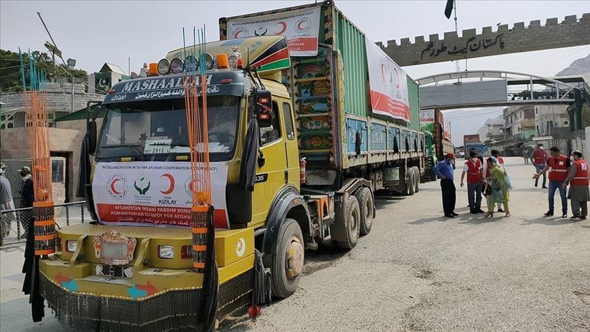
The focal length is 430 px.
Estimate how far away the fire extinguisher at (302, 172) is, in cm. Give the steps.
Endpoints: (303, 157), (302, 184)
Actual span ≈ 36.2 cm
Apparent span = √((303 − 302)² + (184 − 157)²) = 27 px
Depth = focal length × actual span ÷ apparent span = 430 × 36.2 ÷ 27 = 576.5 cm
